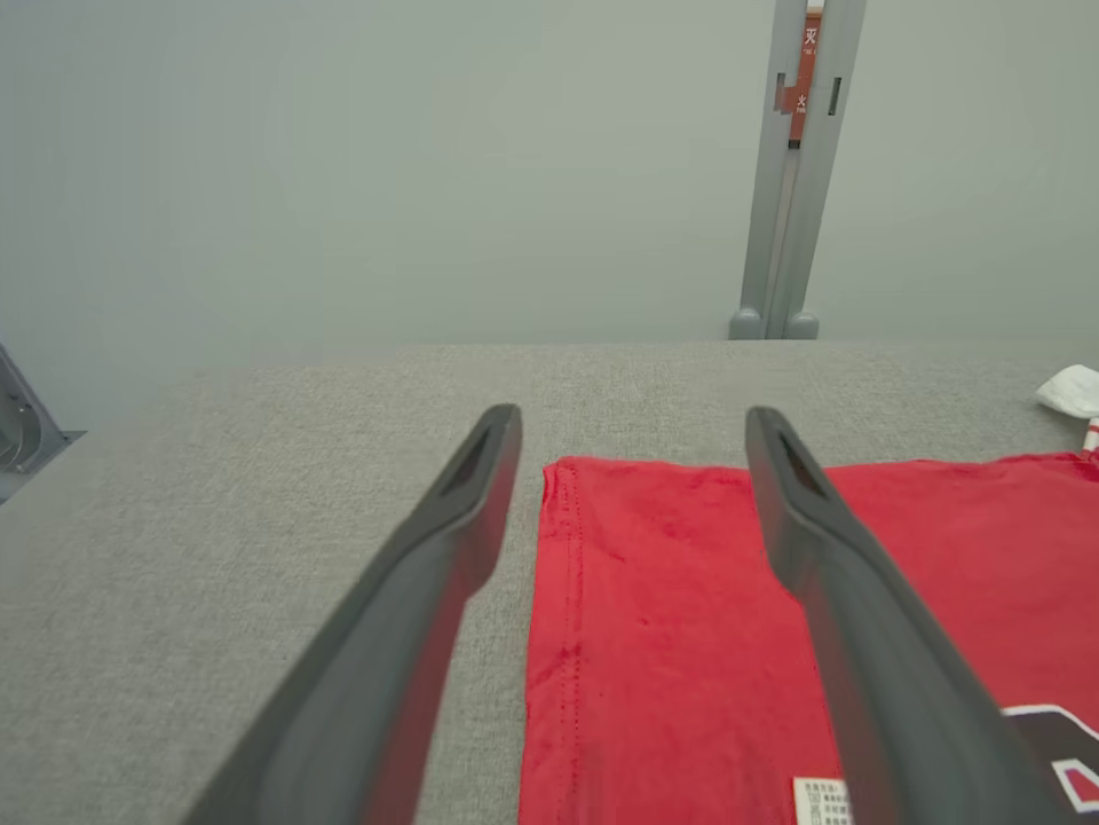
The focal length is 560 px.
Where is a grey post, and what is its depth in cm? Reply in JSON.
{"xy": [793, 171], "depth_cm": 60.7}
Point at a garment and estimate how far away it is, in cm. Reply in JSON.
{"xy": [663, 620], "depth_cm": 20.5}
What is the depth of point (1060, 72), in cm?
53.6
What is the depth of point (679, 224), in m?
0.64
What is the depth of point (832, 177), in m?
0.60
